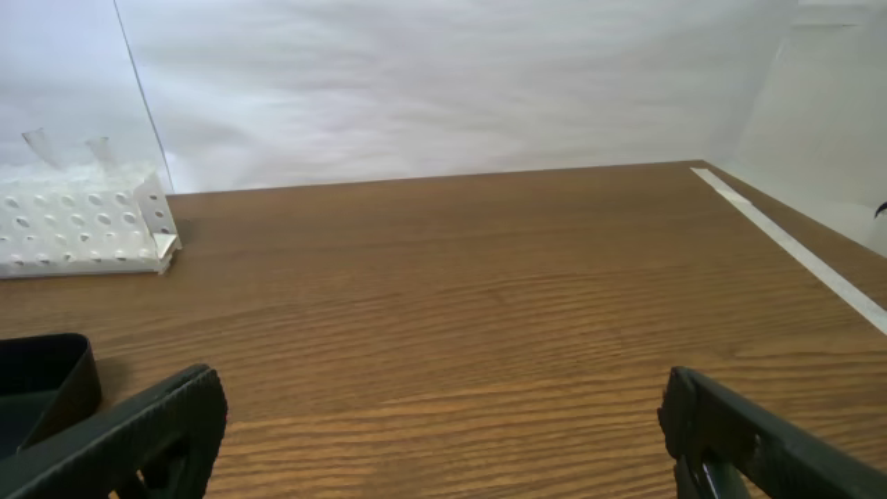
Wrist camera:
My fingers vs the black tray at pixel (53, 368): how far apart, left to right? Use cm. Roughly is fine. 27 cm to the left
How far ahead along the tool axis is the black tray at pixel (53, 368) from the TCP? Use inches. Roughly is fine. about 5 in
